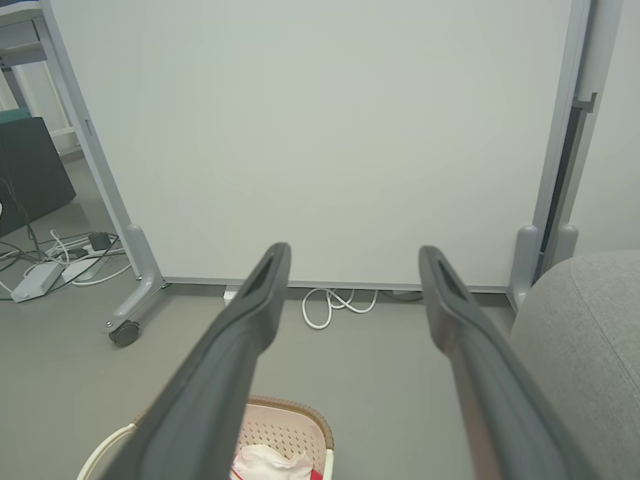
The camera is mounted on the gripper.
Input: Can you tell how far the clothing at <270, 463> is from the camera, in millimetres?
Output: Approx. 512 millimetres.
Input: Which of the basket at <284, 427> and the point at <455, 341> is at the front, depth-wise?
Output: The point at <455, 341>.
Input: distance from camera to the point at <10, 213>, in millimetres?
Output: Approx. 1640 millimetres.
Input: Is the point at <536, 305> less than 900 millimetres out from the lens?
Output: Yes.
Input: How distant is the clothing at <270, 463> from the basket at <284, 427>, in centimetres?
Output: Approx. 7.8 centimetres.
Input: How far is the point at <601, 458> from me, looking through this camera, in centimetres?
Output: Approx. 22.1 centimetres.
